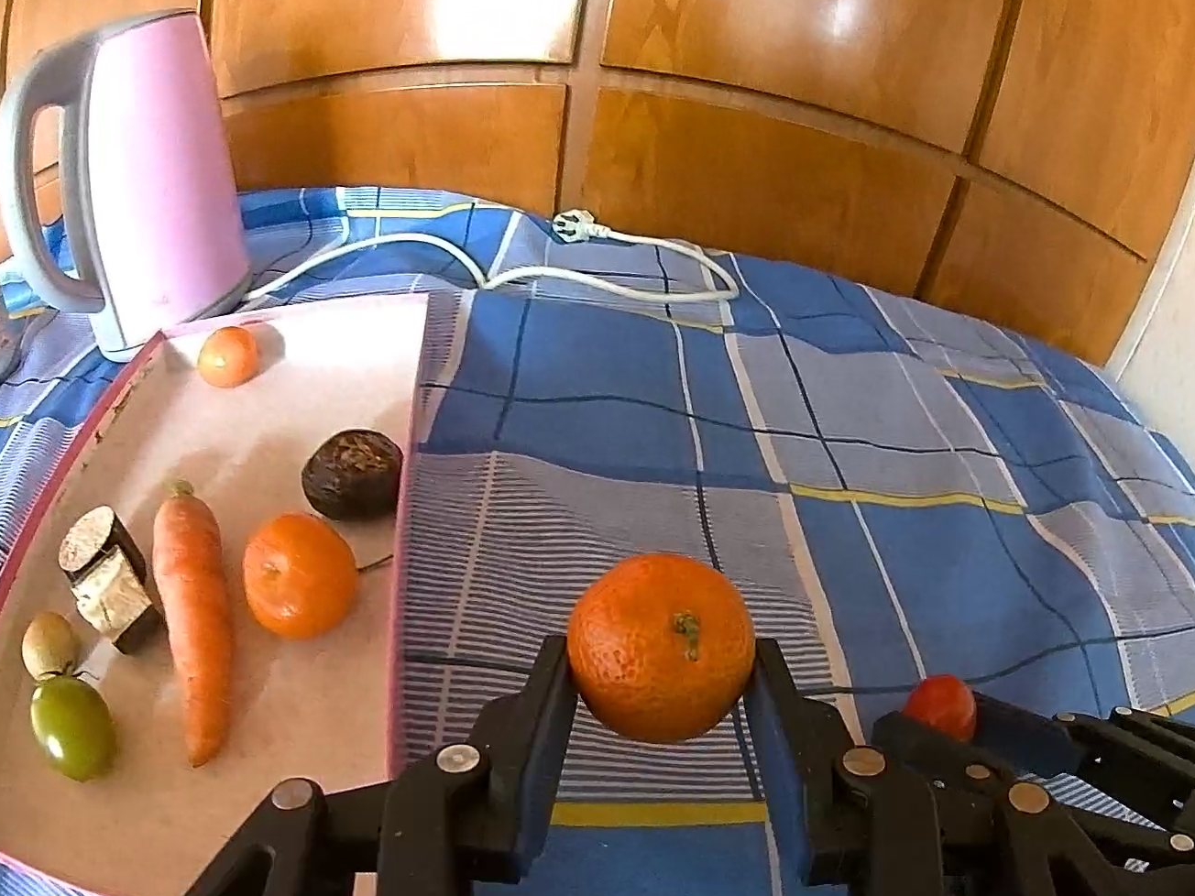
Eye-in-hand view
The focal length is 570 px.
Confirm or deny: the orange mandarin is wider than 2 cm. -> Yes
Next: the carrot or the small orange fruit, which is closer to the camera? -> carrot
How far off is the dark avocado from whoever took this picture (cm)? Number only. -> 18.3
Report the depth value at the orange mandarin. In cm, please. Number only. -> 9.7
